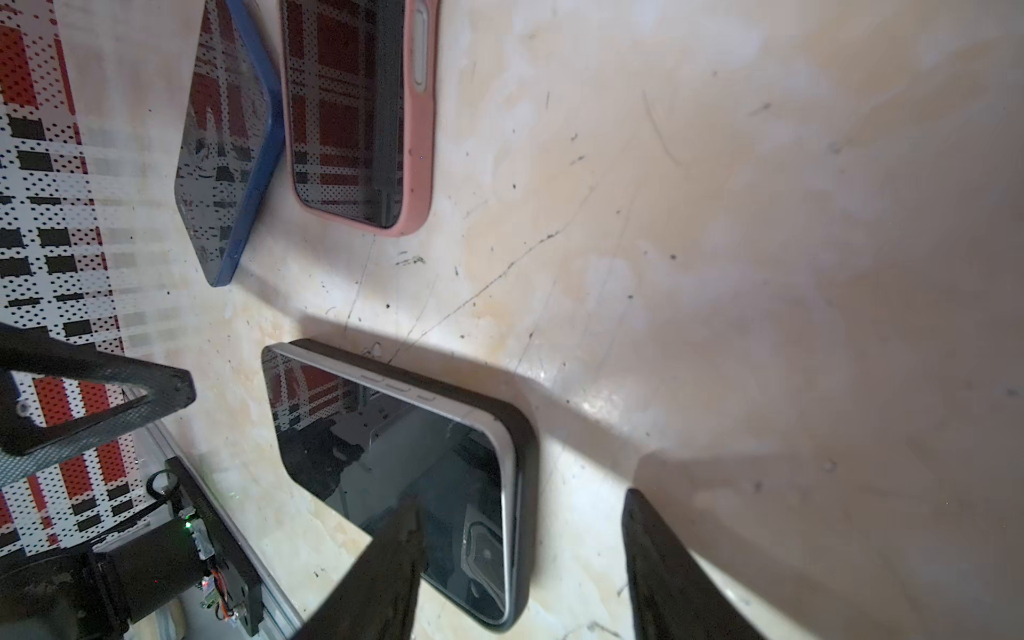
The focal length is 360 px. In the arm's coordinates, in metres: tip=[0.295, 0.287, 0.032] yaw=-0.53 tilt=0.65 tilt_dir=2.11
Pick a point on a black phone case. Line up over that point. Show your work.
Black phone case: pixel (531, 499)
Where the gripper would land: (554, 473)
Offset right in the image ≈ -0.006 m
Offset up in the image ≈ -0.008 m
Image right, in the arm's axes = (cos(yaw), sin(yaw)) = (cos(-0.53), sin(-0.53)) = (0.863, -0.506)
Image up, in the arm's axes = (-sin(yaw), cos(yaw)) = (0.506, 0.863)
Move = offset right * image right + offset up * image up = -0.006 * (0.863, -0.506) + (-0.008) * (0.506, 0.863) = (-0.009, -0.004) m
New position = tip + move = (0.295, 0.287) + (-0.009, -0.004) = (0.286, 0.283) m
Length of the move = sqrt((-0.009)^2 + (-0.004)^2) = 0.010 m
Lined up before the move (within 0.02 m)? 0.010 < 0.02, so yes
